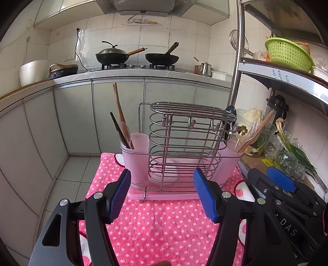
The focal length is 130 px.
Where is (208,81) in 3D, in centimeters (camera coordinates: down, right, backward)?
(-45.4, 36.5, -89.3)

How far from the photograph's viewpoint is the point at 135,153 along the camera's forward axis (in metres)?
0.224

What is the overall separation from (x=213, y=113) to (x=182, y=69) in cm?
136.9

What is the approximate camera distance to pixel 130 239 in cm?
20.4

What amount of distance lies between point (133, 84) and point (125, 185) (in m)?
0.861

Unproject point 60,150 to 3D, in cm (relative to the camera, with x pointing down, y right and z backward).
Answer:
(10.7, -93.7, -87.7)

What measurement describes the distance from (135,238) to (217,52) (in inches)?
63.49

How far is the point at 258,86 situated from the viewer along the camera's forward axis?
26.30 inches

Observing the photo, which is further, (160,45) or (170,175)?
(160,45)

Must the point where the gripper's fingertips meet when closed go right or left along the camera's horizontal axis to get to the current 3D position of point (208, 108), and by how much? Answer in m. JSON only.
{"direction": "right", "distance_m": 0.088}

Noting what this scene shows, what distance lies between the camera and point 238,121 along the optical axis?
48.8 centimetres

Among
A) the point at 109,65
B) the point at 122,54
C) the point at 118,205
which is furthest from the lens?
the point at 109,65

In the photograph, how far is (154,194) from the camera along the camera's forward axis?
286 mm

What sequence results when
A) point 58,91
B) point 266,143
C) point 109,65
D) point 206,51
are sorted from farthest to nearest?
point 206,51, point 109,65, point 58,91, point 266,143

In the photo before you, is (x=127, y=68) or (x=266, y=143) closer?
(x=266, y=143)

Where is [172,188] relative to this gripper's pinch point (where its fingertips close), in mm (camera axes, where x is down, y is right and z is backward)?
(90, 23, -173)

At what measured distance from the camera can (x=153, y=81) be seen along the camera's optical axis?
843mm

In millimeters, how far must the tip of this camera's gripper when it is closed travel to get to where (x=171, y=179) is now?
215

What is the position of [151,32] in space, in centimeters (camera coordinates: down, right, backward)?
(-118.9, -12.2, -103.3)

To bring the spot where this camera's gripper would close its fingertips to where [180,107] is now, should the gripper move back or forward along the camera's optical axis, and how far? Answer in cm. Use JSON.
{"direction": "forward", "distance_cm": 8.2}

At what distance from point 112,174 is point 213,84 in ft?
3.199

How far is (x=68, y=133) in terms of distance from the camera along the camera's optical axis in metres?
0.902

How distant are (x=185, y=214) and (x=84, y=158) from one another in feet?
3.743

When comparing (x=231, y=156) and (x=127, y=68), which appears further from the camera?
(x=127, y=68)

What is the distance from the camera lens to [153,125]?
102.0cm

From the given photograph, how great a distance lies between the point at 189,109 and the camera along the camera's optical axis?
207 millimetres

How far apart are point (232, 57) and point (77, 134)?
1579 millimetres
